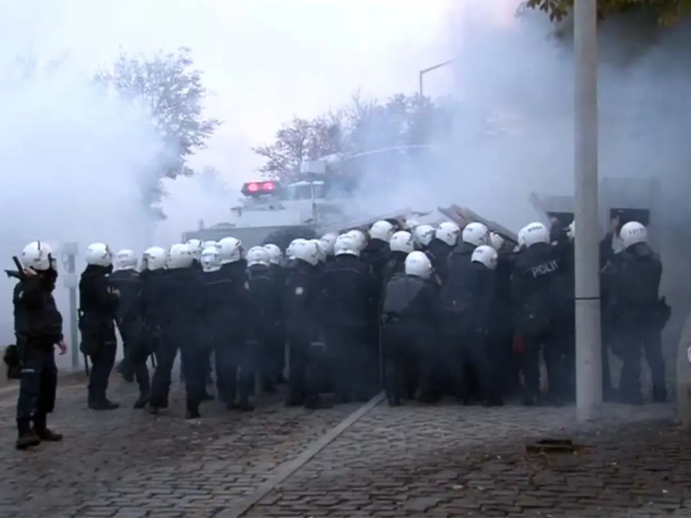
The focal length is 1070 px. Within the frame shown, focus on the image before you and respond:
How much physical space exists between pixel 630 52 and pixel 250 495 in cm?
958

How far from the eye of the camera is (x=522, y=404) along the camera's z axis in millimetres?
9895

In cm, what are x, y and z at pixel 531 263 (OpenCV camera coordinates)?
(168, 4, 973)

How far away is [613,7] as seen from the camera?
1182 cm

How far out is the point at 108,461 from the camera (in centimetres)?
806

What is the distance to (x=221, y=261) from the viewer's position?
10.5 meters

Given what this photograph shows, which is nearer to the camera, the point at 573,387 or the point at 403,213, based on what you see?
the point at 573,387

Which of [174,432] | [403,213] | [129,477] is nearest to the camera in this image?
[129,477]

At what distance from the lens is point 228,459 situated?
26.0 ft

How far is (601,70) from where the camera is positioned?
48.0 ft

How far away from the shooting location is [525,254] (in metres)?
9.84

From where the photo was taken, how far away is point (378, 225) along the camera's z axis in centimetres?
1185

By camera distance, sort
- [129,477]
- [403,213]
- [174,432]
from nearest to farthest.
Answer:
[129,477] → [174,432] → [403,213]

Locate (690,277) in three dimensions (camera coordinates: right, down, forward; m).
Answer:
(4.46, 0.24, 13.87)

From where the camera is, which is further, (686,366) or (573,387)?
(573,387)

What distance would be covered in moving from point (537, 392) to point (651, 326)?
4.00 ft

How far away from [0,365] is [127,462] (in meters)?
5.11

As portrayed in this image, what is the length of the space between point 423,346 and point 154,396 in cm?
259

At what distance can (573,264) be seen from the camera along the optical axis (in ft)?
32.7

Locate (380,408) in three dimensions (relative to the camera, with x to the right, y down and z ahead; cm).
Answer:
(32, 140, 1001)

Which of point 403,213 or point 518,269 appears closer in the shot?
point 518,269

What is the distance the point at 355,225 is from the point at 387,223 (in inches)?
87.9

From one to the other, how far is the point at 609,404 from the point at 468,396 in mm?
1316
